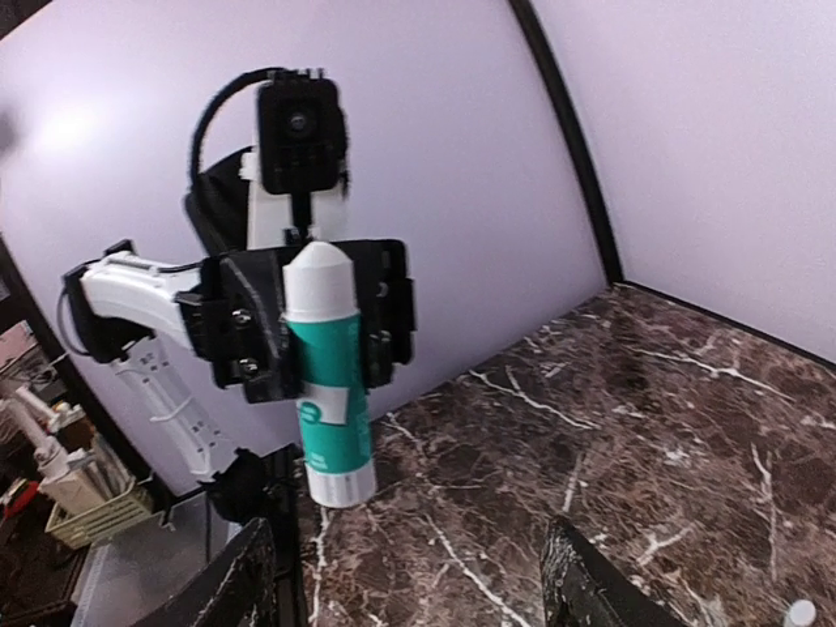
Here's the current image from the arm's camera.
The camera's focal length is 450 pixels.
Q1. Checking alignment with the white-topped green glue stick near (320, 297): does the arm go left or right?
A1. left

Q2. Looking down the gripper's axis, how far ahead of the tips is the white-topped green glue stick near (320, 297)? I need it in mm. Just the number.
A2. 54

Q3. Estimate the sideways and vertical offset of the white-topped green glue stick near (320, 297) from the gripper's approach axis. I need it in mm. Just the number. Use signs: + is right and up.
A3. -25, 37

